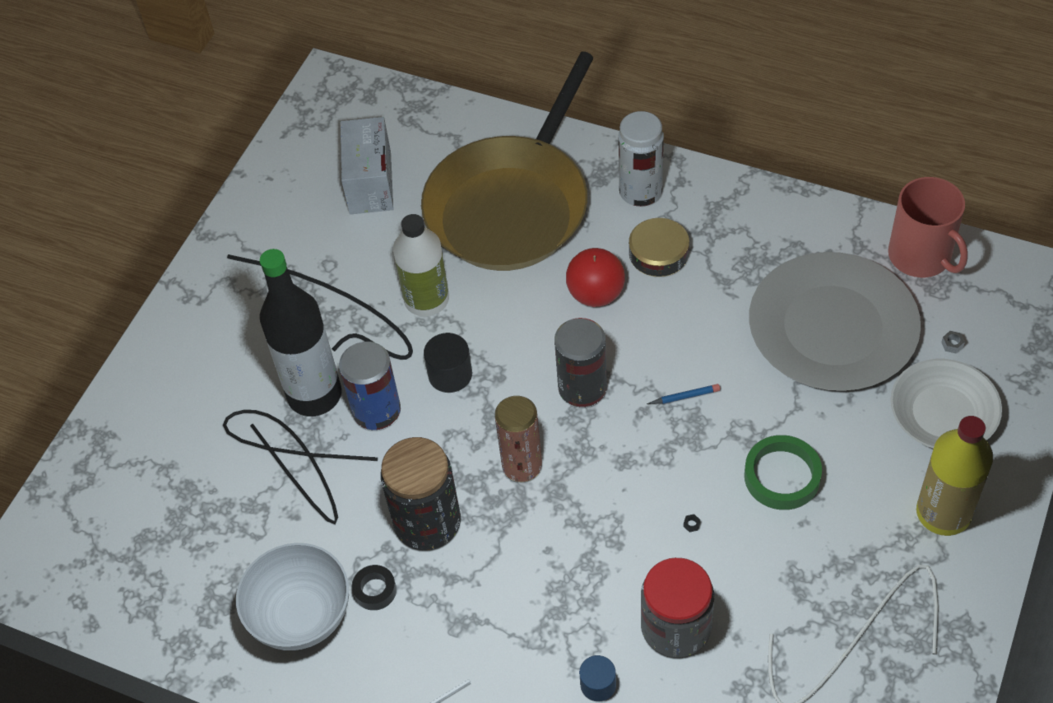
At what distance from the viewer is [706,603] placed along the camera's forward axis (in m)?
1.83

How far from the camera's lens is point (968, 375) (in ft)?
6.87

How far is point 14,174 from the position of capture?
324.1 centimetres

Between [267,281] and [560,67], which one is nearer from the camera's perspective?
[267,281]

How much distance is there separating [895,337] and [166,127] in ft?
5.75

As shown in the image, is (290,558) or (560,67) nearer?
(290,558)

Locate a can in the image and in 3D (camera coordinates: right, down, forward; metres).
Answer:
(518, 438), at (-0.010, 0.108, 1.968)

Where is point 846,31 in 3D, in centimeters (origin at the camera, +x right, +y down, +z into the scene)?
(67.3, -67.2, 332.9)

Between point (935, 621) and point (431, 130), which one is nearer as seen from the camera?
point (935, 621)

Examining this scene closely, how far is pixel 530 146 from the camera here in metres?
2.34

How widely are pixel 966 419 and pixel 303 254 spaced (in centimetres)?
97.5

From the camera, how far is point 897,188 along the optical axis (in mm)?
3086

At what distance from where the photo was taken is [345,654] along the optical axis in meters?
1.94

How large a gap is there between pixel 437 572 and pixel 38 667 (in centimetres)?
54.9

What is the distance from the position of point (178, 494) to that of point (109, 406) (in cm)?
18.1

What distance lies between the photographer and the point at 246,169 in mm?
2395

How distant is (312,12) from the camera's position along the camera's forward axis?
11.333 ft

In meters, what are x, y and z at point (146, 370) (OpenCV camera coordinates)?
(-0.527, 0.026, 2.198)
